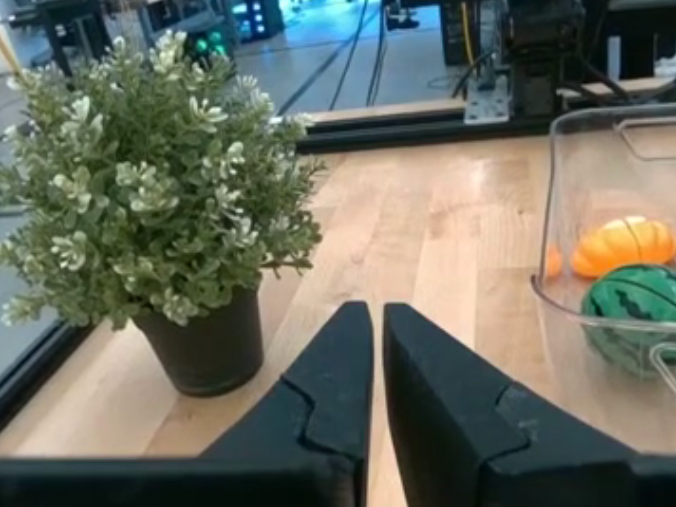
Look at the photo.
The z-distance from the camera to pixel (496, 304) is 43 centimetres.
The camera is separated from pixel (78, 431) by 39 centimetres.
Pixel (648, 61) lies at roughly 100 centimetres from the camera.
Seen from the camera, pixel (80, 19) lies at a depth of 388 centimetres.
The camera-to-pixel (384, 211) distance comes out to 59 centimetres.
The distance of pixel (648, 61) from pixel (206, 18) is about 438 centimetres.
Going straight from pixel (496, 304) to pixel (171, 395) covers 23 centimetres.
